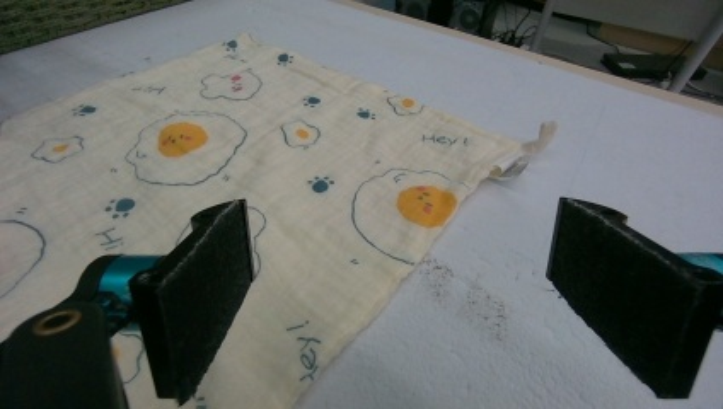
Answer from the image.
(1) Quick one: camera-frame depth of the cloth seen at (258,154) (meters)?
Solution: It's 0.252 m away.
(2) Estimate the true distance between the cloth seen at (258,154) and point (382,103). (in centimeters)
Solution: Just about 11.4 cm.
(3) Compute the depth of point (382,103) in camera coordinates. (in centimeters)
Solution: Approximately 30.4 cm.
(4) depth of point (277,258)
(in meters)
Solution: That's 0.192 m.
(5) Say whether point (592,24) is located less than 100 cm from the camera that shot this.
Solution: no
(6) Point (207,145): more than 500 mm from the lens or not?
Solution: no
